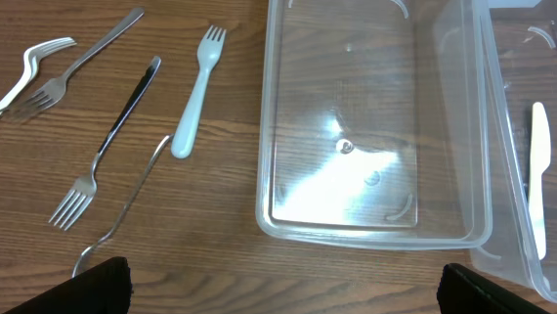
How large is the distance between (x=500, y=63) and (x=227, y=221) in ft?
1.230

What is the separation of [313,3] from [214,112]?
18.1 cm

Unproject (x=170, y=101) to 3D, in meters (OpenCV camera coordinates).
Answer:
(-0.119, -0.061, 0.353)

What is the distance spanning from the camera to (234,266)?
320mm

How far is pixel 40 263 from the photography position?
0.313 metres

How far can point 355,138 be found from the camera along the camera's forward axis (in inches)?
13.90

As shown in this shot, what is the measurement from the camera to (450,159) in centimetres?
35.1

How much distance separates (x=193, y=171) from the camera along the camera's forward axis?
0.338 m

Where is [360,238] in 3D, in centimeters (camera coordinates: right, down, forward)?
(6.2, 6.2, 23.9)

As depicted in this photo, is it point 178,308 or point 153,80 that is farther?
point 153,80

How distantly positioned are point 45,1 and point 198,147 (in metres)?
0.251

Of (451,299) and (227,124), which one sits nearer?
(451,299)

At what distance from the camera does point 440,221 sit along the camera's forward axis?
0.336 m

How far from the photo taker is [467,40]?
0.280 m

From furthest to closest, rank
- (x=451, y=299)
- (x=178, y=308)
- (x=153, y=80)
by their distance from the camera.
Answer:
(x=153, y=80) > (x=178, y=308) > (x=451, y=299)

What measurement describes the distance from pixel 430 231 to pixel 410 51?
21.1 centimetres

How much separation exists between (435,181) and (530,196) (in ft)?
0.347

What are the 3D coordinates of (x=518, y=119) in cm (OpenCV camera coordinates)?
(28.3, -4.4, 36.4)

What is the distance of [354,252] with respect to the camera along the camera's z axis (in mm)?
326

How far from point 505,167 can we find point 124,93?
0.378 meters

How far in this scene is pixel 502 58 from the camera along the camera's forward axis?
0.380 m

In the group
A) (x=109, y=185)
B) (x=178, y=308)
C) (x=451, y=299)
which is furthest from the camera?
(x=109, y=185)
